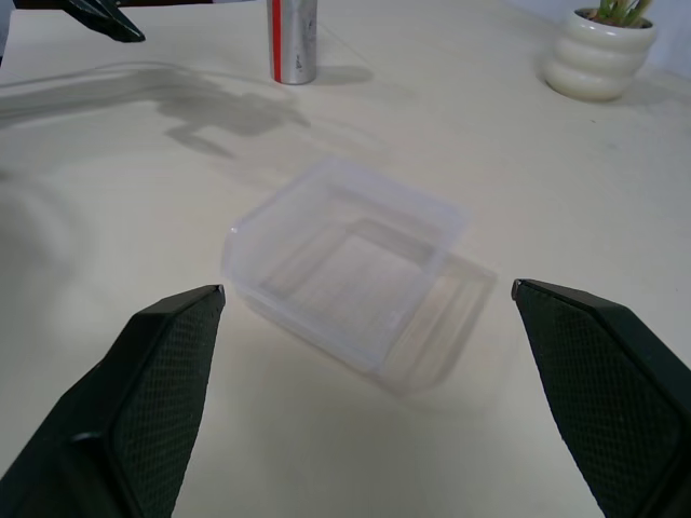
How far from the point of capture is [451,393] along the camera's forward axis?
0.21 meters

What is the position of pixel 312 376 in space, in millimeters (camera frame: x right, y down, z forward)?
(-13, 58, 210)

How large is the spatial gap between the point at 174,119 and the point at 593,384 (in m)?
0.40

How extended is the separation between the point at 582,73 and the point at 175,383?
55.4 centimetres

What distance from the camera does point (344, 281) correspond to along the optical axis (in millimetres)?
262

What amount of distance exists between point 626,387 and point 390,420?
143 millimetres

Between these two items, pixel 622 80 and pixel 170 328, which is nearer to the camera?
pixel 170 328

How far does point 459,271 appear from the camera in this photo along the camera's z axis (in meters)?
0.27

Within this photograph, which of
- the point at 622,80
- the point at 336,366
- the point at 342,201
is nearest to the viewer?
the point at 336,366

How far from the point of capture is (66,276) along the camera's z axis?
0.25 metres

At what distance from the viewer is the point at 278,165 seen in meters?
0.34

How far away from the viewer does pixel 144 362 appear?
0.211ft

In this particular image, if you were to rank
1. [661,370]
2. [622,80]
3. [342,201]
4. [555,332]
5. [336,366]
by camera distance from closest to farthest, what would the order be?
1. [661,370]
2. [555,332]
3. [336,366]
4. [342,201]
5. [622,80]

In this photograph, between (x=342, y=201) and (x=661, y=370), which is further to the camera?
(x=342, y=201)

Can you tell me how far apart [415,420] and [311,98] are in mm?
342

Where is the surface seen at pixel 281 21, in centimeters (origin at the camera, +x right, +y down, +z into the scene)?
(-5.7, -23.1, 41.6)

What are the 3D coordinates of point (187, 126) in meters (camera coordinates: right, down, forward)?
(-0.136, -0.117, 0.382)

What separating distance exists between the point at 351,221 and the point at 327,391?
0.13m

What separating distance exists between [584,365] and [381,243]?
0.21m

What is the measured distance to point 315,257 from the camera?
27.5 centimetres

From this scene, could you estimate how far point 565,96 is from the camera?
0.49m

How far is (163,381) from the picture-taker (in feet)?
0.23
